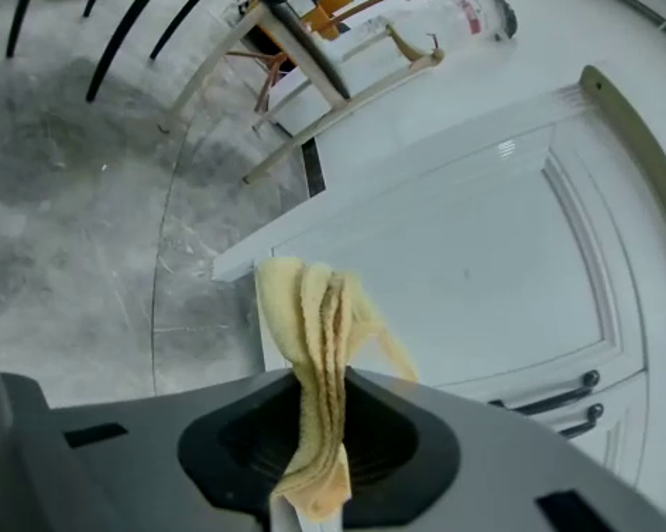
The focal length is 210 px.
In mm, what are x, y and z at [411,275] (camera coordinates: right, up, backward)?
(90, -11, -236)

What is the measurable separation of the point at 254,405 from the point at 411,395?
58 millimetres

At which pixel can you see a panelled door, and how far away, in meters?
(484, 258), 0.197 meters

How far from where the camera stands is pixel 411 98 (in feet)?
2.670

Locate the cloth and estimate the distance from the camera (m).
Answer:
(315, 330), 0.100 m

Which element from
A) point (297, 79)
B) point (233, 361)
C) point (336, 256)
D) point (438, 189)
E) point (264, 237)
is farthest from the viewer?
point (297, 79)

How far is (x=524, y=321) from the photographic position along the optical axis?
167 millimetres

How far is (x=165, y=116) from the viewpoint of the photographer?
1.405 ft

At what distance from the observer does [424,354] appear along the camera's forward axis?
216mm

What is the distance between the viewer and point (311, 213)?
32.4 centimetres

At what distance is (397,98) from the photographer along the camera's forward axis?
851mm

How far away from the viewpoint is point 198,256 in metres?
0.442

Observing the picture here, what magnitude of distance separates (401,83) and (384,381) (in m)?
1.271

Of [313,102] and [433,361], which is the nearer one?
[433,361]

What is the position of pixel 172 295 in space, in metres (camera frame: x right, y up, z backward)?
(-0.322, -0.060, -0.365)

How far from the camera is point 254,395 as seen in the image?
0.231 ft

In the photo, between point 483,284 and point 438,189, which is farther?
point 438,189

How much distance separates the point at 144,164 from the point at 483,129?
2.106ft

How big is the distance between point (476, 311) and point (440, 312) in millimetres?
37
